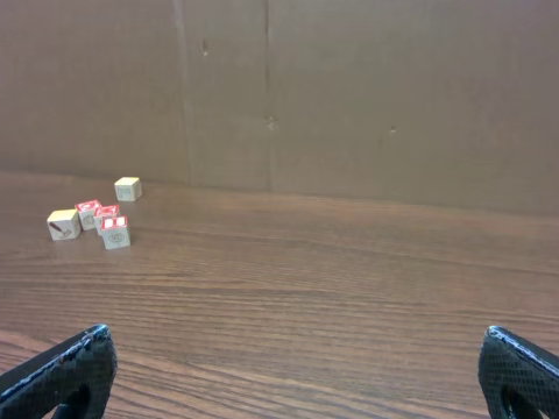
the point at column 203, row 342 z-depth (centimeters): 34.3
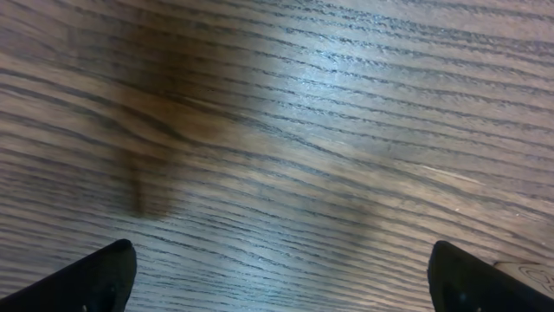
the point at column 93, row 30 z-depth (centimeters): 9.2
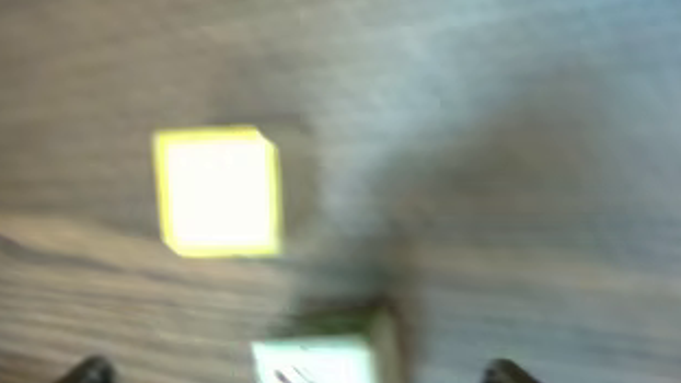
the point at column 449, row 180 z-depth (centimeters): 19.1
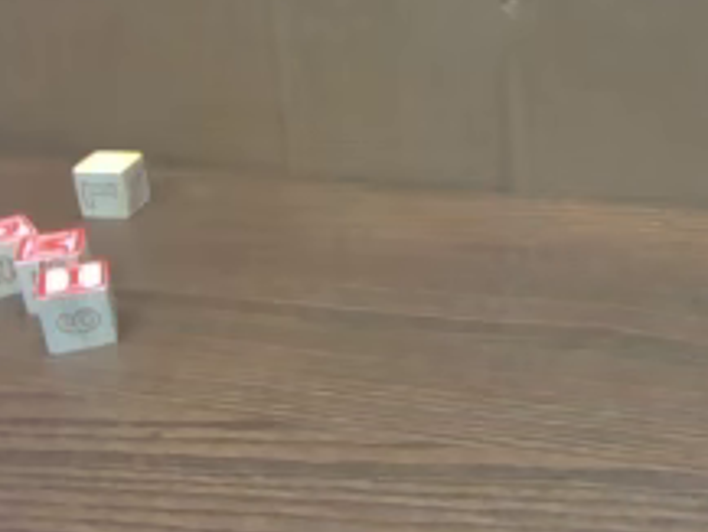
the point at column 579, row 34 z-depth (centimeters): 58.6
